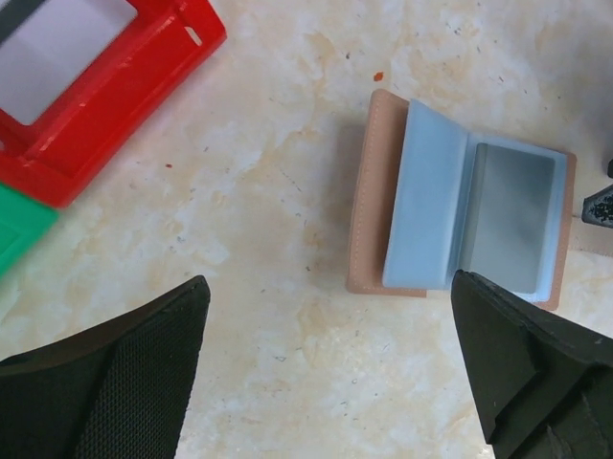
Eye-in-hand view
**Quick one: depth of the spot at (82, 148)? Reply in plain English.**
0.195 m or so.

**Quick one: depth of the spot at (205, 173)? Reply in plain English.**
0.237 m or so.

**Quick one: depth of the spot at (583, 148)? Reply in plain English.**
0.262 m or so.

**Quick one: depth of the spot at (583, 90)? Reply in plain English.**
0.262 m or so.

